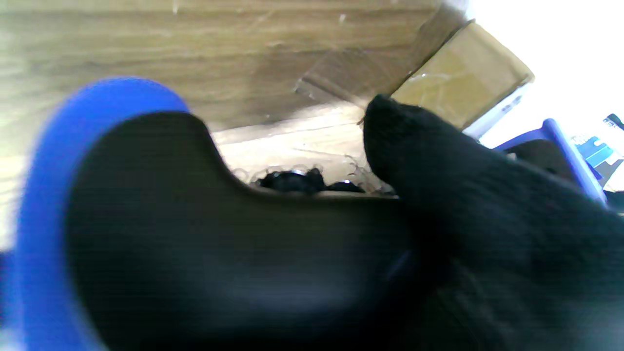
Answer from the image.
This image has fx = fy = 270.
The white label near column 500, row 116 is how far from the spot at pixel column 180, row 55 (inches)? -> 5.7 in.
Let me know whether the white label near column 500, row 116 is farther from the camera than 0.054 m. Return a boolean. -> True
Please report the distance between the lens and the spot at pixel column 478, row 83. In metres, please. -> 0.126 m.
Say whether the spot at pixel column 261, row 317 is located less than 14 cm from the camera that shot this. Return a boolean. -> True
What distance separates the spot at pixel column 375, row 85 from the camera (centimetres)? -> 13.9 cm.
